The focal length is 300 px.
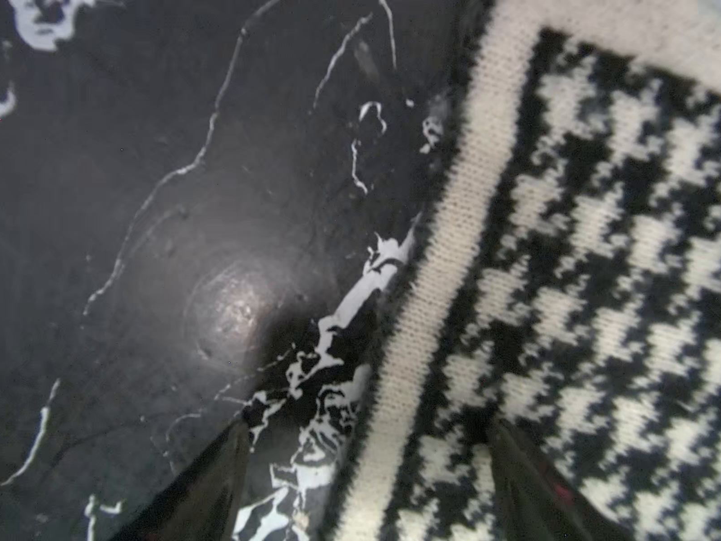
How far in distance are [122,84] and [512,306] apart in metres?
0.120

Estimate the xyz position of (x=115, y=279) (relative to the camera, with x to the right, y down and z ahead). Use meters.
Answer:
(-0.069, 0.002, 0.089)

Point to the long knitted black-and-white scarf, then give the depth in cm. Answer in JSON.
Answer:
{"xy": [627, 281], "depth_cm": 8.5}

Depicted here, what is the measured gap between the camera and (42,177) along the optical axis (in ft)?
0.277

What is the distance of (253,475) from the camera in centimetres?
8.7

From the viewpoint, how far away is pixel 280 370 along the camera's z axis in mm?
93

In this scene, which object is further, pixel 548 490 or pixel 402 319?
pixel 402 319

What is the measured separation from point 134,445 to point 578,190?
0.150 meters

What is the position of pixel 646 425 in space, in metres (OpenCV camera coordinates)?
(0.091, 0.046, 0.093)

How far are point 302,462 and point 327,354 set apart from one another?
0.035 m

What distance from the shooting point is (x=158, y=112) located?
0.265ft

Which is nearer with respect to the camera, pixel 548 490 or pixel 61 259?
pixel 548 490

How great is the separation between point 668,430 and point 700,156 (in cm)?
7.8

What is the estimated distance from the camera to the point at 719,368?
3.48 inches

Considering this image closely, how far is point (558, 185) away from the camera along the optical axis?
0.081 meters

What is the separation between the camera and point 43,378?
0.310 feet

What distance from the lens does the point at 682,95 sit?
7.6 cm

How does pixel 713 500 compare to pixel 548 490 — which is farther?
pixel 713 500
